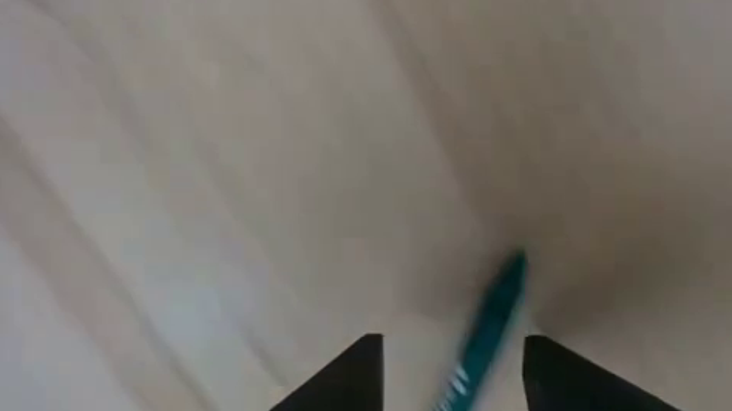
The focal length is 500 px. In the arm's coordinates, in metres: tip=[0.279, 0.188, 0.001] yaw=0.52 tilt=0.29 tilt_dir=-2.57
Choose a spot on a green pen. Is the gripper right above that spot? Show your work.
Green pen: at (462, 396)
Where the gripper would land: (470, 335)
Error right in the picture: about -0.001 m
Error up in the picture: about -0.018 m
Picture right, in the arm's axes = (cos(yaw), sin(yaw)) = (cos(0.52), sin(0.52)) = (0.868, 0.497)
Picture up, in the arm's axes = (-sin(yaw), cos(yaw)) = (-0.497, 0.868)
Move = error right * picture right + error up * picture up = -0.001 * (0.868, 0.497) + (-0.018) * (-0.497, 0.868) = (0.008, -0.016) m
Goal = tip + move = (0.279, 0.188) + (0.008, -0.016) = (0.287, 0.172) m
Distance to move = sqrt(0.008^2 + (-0.016)^2) = 0.018 m
Lined up (within 0.02 m)? 0.018 < 0.02, so yes
